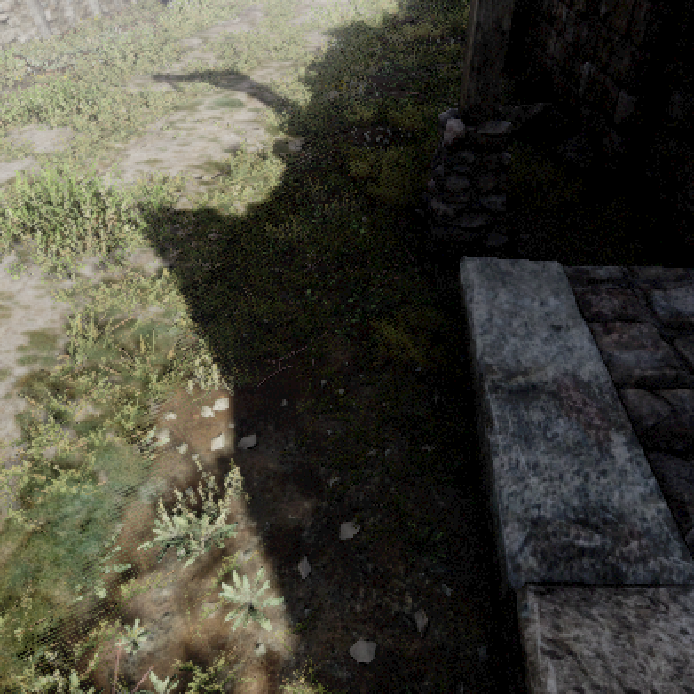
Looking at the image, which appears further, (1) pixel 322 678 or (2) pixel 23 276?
(2) pixel 23 276

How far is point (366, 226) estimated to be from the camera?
5.64 m

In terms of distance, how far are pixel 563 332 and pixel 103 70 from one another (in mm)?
9105

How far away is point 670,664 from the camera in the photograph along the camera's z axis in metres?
2.14

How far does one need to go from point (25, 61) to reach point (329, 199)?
8823 mm

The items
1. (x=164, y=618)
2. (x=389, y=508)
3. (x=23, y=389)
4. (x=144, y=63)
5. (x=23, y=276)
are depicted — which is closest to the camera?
(x=164, y=618)

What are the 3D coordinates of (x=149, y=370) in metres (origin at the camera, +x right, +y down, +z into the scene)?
(-1.37, 0.14, 3.99)

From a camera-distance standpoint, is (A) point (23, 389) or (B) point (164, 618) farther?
(A) point (23, 389)

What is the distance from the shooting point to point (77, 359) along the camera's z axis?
407 cm

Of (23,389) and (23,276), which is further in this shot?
(23,276)

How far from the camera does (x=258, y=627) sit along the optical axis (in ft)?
9.81

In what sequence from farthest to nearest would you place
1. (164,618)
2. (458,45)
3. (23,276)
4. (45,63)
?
(458,45), (45,63), (23,276), (164,618)

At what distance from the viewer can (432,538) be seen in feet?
10.8

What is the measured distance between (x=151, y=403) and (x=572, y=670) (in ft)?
9.29

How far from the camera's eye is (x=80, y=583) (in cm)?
305

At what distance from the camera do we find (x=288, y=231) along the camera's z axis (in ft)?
18.5

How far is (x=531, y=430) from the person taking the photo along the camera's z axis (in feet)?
9.63

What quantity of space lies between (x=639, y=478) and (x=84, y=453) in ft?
10.1

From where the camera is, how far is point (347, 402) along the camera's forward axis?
4.04 metres

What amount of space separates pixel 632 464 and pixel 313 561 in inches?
67.2

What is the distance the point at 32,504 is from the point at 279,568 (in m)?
1.43

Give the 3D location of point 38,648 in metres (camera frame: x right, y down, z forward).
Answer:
(-1.43, 1.37, 2.83)

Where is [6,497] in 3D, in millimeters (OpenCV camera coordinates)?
(-1905, 818, 3303)
